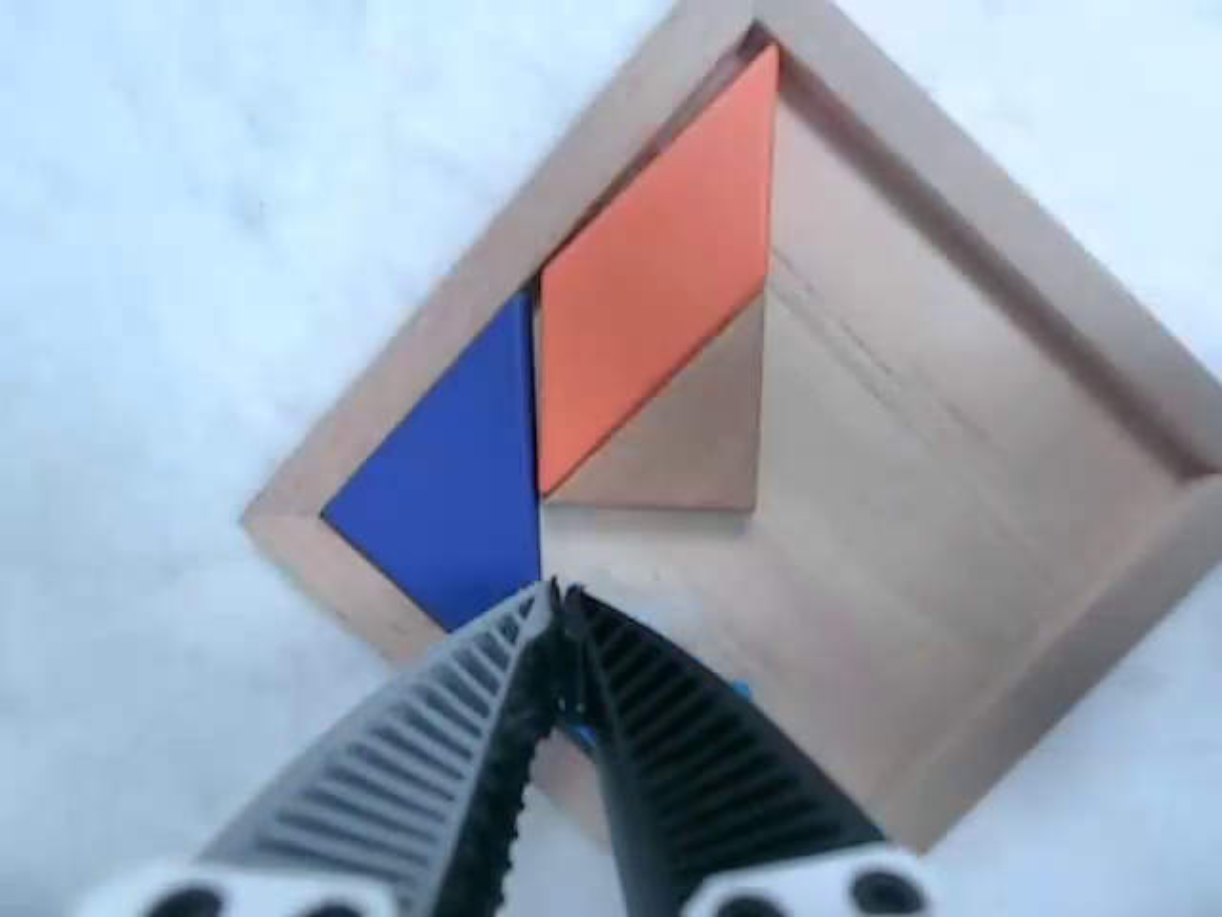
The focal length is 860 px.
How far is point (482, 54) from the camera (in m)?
0.136
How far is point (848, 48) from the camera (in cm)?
12.9
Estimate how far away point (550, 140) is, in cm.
13.8
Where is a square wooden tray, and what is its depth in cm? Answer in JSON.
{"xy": [990, 440], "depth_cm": 14.0}
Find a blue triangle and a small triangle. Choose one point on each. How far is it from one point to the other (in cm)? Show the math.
Blue triangle: at (440, 507), depth ≈ 14.1 cm
Small triangle: at (684, 453), depth ≈ 14.0 cm
Offset in the image plane ≈ 4.1 cm
Depth offset = 14.1 − 14.0 = 0.1 cm
Distance = √(offset in the image plane² + depth offset²) = √(4.1² + 0.1²) = 4.1 cm
